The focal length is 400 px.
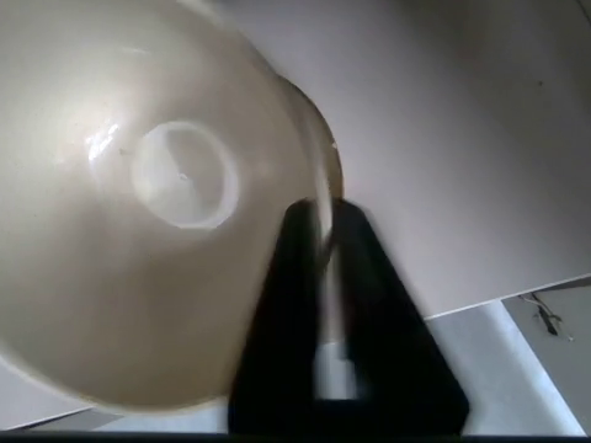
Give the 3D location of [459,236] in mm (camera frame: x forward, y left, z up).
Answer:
(168, -68, -6)

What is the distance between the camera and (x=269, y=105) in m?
0.154

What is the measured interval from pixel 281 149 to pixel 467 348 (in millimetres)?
463

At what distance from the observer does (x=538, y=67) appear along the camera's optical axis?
0.171m

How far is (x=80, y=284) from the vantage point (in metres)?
0.177

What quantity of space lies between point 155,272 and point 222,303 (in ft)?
0.125

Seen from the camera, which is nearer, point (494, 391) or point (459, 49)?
point (459, 49)

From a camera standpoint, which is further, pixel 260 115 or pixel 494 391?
pixel 494 391

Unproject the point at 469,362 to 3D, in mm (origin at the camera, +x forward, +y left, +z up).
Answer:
(514, -220, -179)

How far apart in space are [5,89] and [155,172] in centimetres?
6.4

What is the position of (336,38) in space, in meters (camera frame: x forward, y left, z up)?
(0.201, -0.020, 0.091)

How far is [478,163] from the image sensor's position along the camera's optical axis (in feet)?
0.562

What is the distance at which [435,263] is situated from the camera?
169mm

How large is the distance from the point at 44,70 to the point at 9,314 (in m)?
0.097

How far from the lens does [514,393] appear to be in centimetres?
49.8

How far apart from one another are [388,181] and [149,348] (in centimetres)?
12.6

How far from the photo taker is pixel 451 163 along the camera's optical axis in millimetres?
174

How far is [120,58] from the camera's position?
0.157 metres

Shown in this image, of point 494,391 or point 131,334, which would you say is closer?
point 131,334

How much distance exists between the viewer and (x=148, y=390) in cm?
15.8

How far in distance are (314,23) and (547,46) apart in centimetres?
10.7
